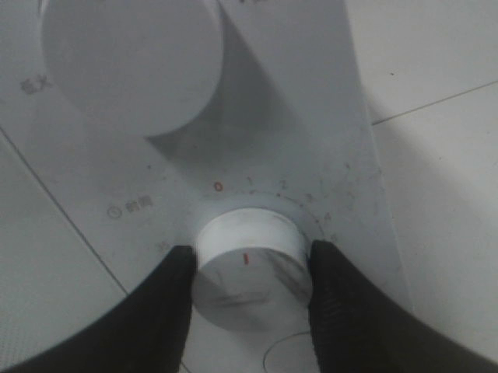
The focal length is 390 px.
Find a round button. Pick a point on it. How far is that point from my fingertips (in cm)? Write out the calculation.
Where the fingertips would meet: pixel (249, 272), depth ≈ 12.0 cm
Round button: pixel (137, 64), depth ≈ 8.1 cm
Ahead = object depth − fingertip depth = 8.1 − 12.0 = -3.9 cm
Right of the fingertips ≈ -2.3 cm
Down from the fingertips ≈ -5.3 cm
Distance = √(ahead² + right² + down²) = √((-3.9)² + (-2.3)² + (-5.3)²) = 7.0 cm
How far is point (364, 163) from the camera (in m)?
0.115
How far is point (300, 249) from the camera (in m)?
0.114
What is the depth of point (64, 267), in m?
0.129
